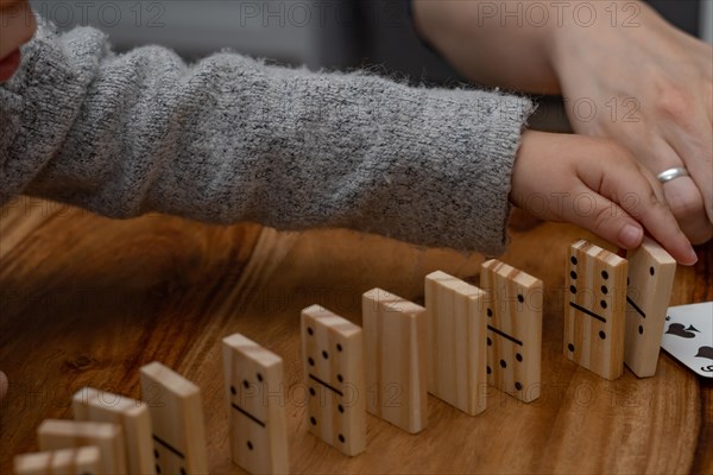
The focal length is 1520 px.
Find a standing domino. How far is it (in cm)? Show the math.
Pixel: (334, 379)
Edge pixels: (323, 308), (346, 454)
Size in pixels = sqrt((346 - 323)^2 + (454 - 308)^2) = 148 px
Real size: about 5.0 cm
Depth = focal length * real size / size in pixels = 1520 * 5.0 / 148 = 51.4 cm
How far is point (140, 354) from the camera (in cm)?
58.2
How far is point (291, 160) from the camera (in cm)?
60.9
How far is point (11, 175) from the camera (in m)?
0.587
